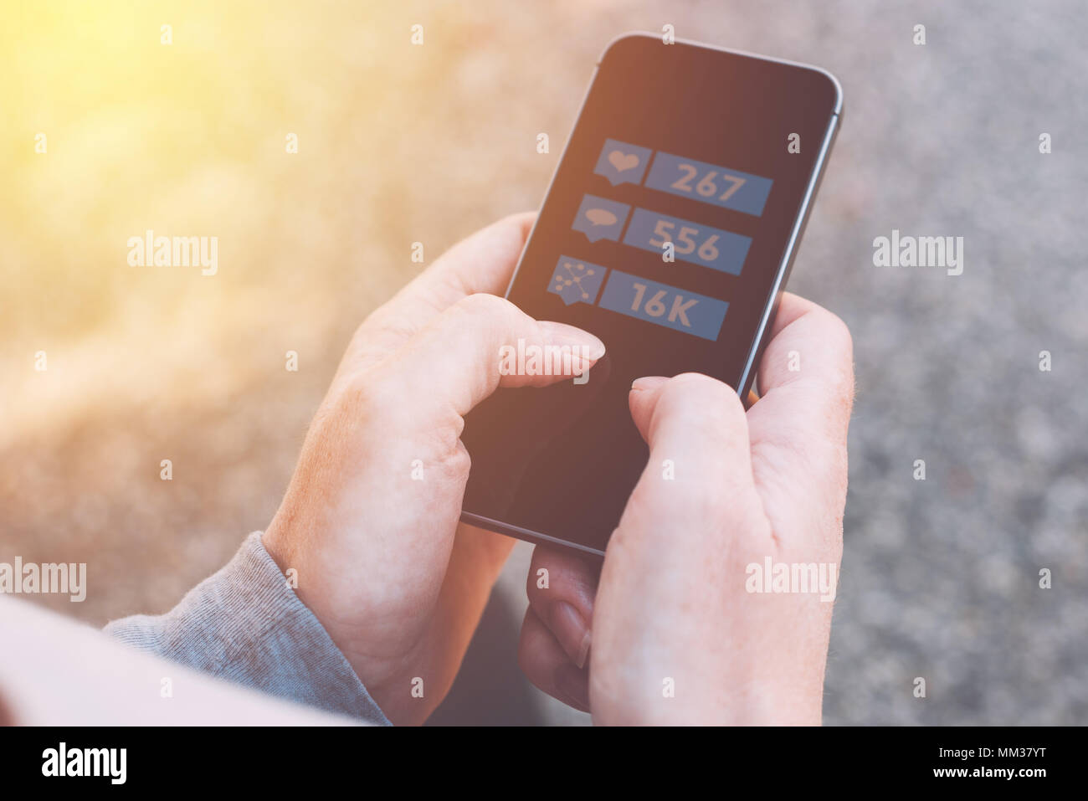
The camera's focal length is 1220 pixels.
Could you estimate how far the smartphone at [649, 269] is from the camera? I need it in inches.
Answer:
11.3 in
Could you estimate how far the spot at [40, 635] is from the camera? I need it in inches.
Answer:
6.0 in
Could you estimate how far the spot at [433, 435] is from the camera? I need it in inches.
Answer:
9.8 in
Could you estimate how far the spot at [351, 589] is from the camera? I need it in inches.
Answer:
10.0 in
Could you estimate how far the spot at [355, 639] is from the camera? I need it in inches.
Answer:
10.2 in
